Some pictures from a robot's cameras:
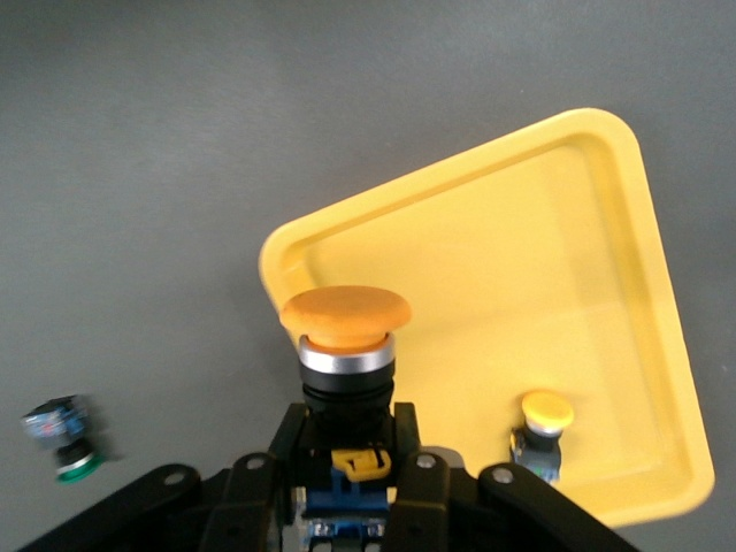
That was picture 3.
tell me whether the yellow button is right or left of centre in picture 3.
Right
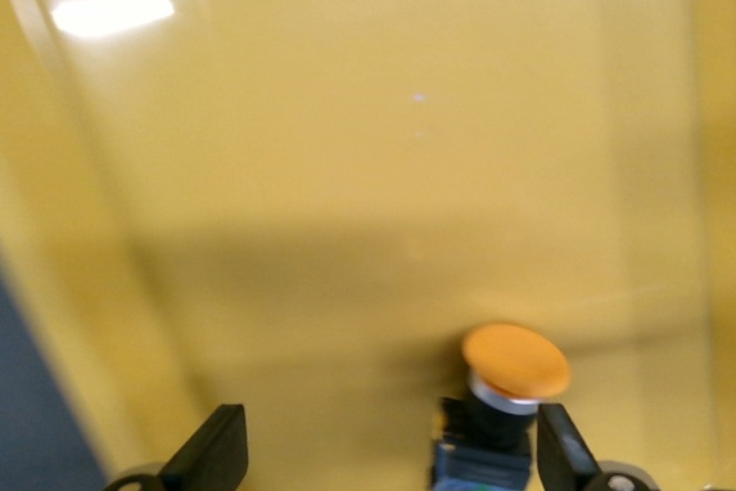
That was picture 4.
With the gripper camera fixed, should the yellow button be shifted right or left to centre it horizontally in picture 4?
Left
